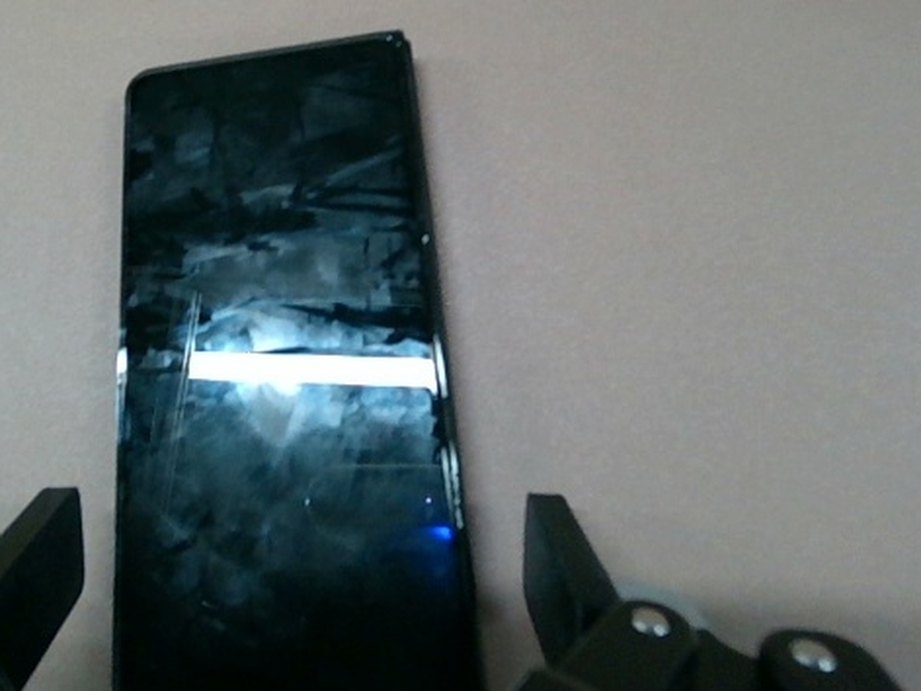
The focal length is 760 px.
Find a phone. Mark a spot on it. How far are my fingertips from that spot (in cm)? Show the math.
Where the fingertips would meet: pixel (310, 512), depth ≈ 16.4 cm
Phone: pixel (297, 567), depth ≈ 15.0 cm
Forward = object depth − fingertip depth = 15.0 − 16.4 = -1.4 cm
Right of the fingertips ≈ -0.2 cm
Down from the fingertips ≈ 0.6 cm
Total distance = √(forward² + right² + down²) = √((-1.4)² + (-0.2)² + 0.6²) = 1.5 cm
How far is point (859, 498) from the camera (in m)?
0.15
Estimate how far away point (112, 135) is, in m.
0.20
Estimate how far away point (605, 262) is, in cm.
17.2
